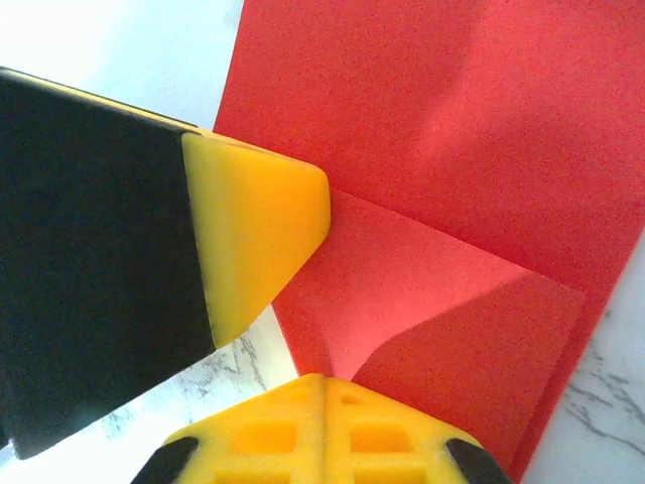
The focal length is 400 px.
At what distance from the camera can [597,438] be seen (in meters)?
0.065

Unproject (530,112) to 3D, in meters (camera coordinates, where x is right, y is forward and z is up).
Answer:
(0.036, 0.068, 0.023)

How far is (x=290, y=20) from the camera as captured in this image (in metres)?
0.096

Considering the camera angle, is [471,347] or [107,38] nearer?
[471,347]

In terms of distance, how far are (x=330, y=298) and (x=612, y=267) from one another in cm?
5.3

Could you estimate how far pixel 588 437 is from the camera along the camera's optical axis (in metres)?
0.066

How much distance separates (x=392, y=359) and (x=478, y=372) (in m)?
0.017

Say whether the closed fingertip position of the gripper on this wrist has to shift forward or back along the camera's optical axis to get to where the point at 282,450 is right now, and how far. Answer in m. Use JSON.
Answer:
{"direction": "back", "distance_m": 0.022}

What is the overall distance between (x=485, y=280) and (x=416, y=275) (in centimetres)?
1.3

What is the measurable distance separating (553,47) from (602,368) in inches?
2.12

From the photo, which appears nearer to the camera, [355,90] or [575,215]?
[575,215]

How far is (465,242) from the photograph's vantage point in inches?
2.92

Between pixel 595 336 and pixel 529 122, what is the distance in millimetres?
38

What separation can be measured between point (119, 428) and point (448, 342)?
0.459 ft

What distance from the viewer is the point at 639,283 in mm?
61

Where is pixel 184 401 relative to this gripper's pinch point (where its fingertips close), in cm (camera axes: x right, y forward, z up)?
(-4.5, 3.6, -1.5)

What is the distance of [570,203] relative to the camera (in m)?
0.065

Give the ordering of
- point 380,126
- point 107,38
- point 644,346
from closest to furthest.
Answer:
point 644,346 → point 380,126 → point 107,38

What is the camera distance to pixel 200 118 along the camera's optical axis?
11.8 centimetres

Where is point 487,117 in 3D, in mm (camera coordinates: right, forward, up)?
(30, 72, 23)

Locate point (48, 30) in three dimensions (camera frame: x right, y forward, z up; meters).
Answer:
(-0.119, 0.171, 0.093)

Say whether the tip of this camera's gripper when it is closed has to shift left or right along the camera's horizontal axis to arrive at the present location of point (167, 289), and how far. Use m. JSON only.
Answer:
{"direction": "left", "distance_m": 0.024}

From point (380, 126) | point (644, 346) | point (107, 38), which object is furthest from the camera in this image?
point (107, 38)

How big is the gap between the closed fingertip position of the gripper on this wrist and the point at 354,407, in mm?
21

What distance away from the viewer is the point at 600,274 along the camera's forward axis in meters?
0.063

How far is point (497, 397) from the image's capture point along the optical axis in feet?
0.235
